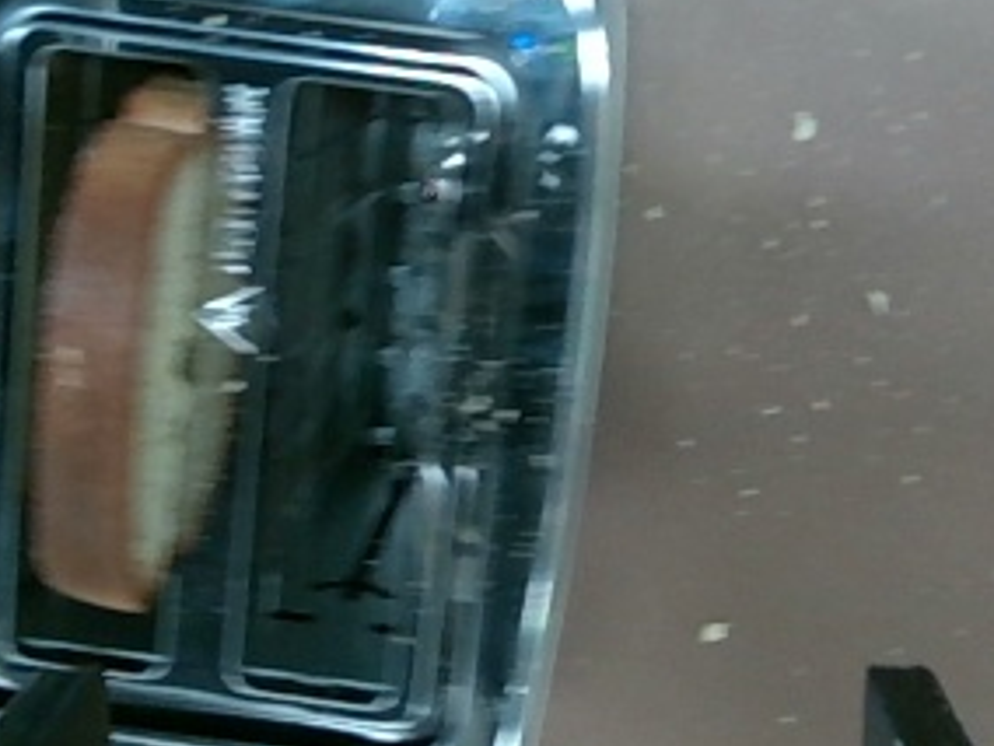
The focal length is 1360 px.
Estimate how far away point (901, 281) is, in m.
0.469
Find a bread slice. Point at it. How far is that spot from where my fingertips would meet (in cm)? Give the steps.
Where the fingertips would meet: at (489, 704), depth ≈ 16.4 cm
Bread slice: at (131, 383), depth ≈ 25.3 cm
Ahead = object depth - fingertip depth = 25.3 - 16.4 = 8.9 cm
Right of the fingertips ≈ -7.3 cm
Down from the fingertips ≈ -2.6 cm
Straight-line distance = sqrt(ahead^2 + right^2 + down^2) = sqrt(8.9^2 + (-7.3)^2 + (-2.6)^2) = 11.8 cm
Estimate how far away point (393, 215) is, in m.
0.297
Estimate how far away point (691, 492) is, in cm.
48.4
